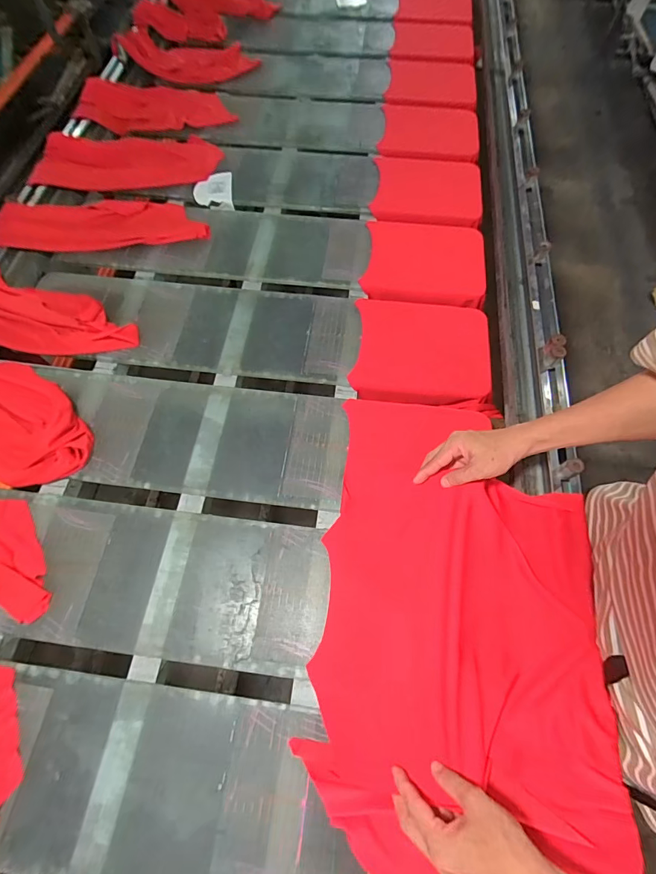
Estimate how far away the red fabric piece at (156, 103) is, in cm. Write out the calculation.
Edge pixels: (78, 99), (237, 121)
True size: about 42.0 cm
Size in pixels = sqrt((237 - 78)^2 + (121 - 99)^2) = 161 px
Focal length: about 410 px
Distance = focal length * true size / size in pixels = 410 * 42.0 / 161 = 107.0 cm
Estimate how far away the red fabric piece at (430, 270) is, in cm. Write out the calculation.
Edge pixels: (359, 279), (486, 291)
True size: about 26.5 cm
Size in pixels = sqrt((486 - 359)^2 + (291 - 279)^2) = 128 px
Distance = focal length * true size / size in pixels = 410 * 26.5 / 128 = 84.9 cm
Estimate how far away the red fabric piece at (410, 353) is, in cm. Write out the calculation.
Edge pixels: (347, 377), (491, 377)
True size: about 26.7 cm
Size in pixels = 491 - 347 = 144 px
Distance = focal length * true size / size in pixels = 410 * 26.7 / 144 = 76.0 cm
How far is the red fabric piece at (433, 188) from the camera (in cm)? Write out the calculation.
Edge pixels: (370, 204), (482, 213)
True size: about 25.8 cm
Size in pixels = sqrt((482 - 370)^2 + (213 - 204)^2) = 112 px
Distance = focal length * true size / size in pixels = 410 * 25.8 / 112 = 94.4 cm
